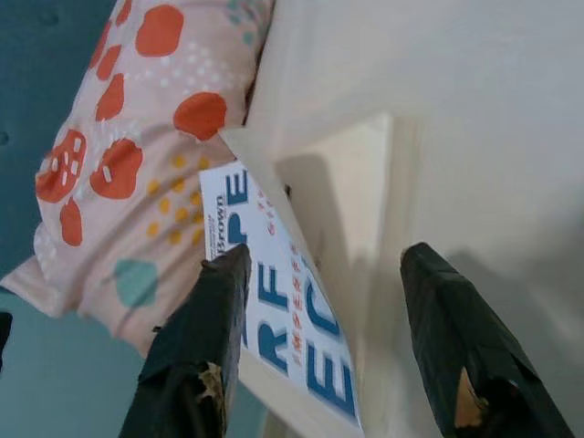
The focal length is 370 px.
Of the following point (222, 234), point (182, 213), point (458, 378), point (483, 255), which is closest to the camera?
point (458, 378)

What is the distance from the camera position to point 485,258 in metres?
0.114

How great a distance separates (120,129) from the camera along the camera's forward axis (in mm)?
360

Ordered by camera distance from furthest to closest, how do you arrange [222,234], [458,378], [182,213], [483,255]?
[182,213], [222,234], [483,255], [458,378]

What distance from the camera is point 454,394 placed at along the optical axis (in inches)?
2.78

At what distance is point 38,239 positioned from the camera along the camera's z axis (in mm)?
408

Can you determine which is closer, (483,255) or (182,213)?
(483,255)

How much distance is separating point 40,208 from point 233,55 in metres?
0.275

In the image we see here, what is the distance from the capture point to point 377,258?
146 millimetres

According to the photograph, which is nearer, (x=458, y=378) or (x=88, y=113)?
(x=458, y=378)

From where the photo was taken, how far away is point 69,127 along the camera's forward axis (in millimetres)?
443

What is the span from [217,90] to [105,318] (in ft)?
0.839

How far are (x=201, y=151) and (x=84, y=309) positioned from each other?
19.9cm

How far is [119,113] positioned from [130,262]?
14.7cm

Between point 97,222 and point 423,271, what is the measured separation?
348 mm

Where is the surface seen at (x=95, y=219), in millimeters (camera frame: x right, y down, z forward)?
(-192, 4, 359)

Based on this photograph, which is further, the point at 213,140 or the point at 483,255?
the point at 213,140

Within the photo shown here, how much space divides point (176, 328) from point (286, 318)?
129 mm

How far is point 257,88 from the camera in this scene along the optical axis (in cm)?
40.5

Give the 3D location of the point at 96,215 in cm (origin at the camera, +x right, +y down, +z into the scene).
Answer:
(-19.1, 0.1, 35.9)

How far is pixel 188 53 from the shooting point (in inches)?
14.82

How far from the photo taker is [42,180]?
1.436 ft

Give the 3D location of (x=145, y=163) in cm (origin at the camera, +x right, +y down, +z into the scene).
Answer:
(-14.3, -5.0, 35.9)
